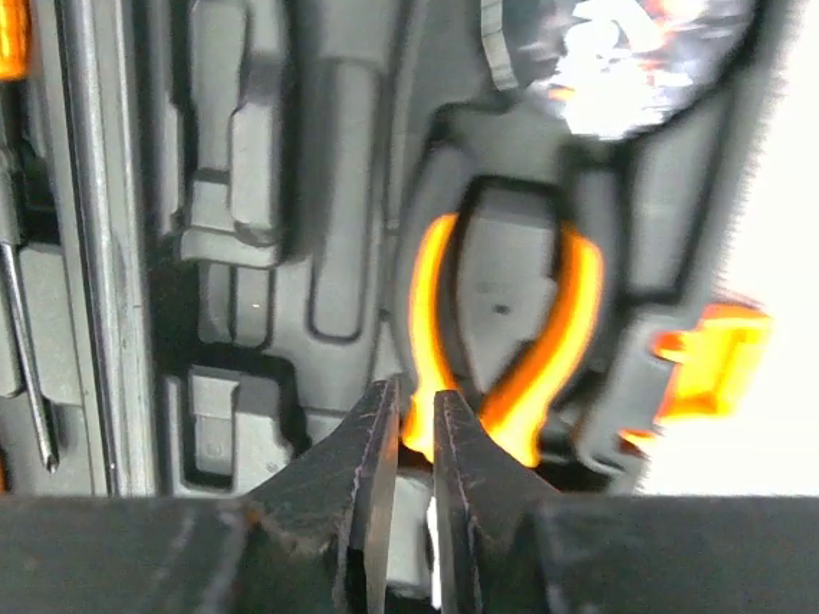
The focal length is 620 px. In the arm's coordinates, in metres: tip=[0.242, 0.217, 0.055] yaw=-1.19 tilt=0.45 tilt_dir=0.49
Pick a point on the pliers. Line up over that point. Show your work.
Pliers: pixel (517, 401)
Going straight down, the gripper lands at: (419, 355)
Error right in the image ≈ 0.027 m
Error up in the image ≈ -0.012 m
Image right, in the arm's axes = (cos(yaw), sin(yaw)) = (cos(-1.19), sin(-1.19)) = (0.372, -0.928)
Image up, in the arm's axes = (-sin(yaw), cos(yaw)) = (0.928, 0.372)
Move = error right × image right + error up × image up = 0.027 × (0.372, -0.928) + (-0.012) × (0.928, 0.372) = (-0.001, -0.030) m
New position = tip + move = (0.242, 0.217) + (-0.001, -0.030) = (0.241, 0.187) m
Distance to move = √((-0.001)² + (-0.030)²) = 0.030 m
Already lined up (within 0.02 m)? 0.030 ≥ 0.02, so no
